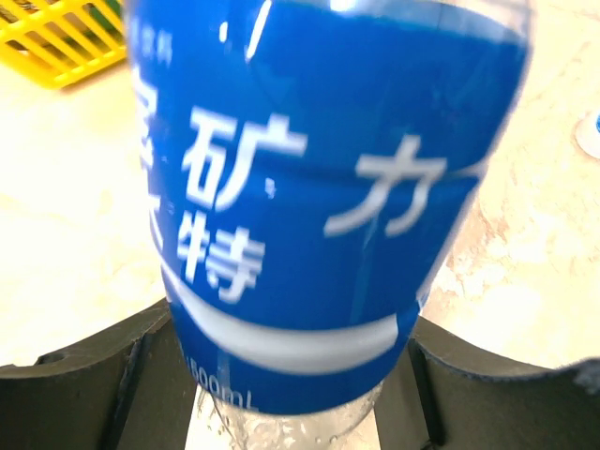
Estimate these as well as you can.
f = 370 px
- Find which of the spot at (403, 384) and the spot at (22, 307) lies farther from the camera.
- the spot at (22, 307)
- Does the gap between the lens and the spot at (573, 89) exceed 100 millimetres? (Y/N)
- Y
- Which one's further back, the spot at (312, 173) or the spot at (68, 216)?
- the spot at (68, 216)
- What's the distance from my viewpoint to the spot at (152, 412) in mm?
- 90 millimetres
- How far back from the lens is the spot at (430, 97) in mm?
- 47 millimetres
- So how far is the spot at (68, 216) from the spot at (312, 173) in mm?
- 287 millimetres
